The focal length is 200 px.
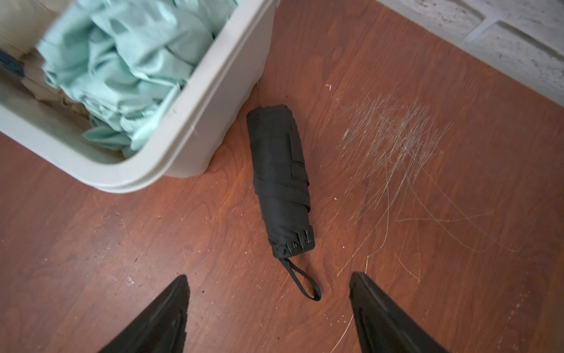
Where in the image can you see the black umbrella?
(280, 180)

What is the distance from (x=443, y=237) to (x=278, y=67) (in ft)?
0.97

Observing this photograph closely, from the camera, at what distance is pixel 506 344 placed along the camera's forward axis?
236 mm

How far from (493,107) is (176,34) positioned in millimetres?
402

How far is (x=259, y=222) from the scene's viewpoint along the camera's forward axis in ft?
0.79

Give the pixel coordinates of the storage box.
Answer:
(195, 128)

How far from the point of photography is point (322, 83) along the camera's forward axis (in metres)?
0.27

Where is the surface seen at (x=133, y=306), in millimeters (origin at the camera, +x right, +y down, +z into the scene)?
(-158, 141, 225)

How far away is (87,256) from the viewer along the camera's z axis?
0.23 metres

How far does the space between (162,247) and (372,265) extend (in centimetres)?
25.4

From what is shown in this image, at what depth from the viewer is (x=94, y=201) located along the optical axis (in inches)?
9.43

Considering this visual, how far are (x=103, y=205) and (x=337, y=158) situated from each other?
0.29 meters

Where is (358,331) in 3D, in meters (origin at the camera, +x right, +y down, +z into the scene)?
(0.040, 0.068, 0.091)

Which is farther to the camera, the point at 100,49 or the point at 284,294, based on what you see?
the point at 284,294

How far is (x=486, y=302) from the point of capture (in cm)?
24.1

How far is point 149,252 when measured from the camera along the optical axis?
0.764 feet

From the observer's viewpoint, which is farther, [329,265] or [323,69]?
[323,69]

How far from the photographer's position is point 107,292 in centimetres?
22.6

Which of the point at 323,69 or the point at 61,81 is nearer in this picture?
the point at 61,81
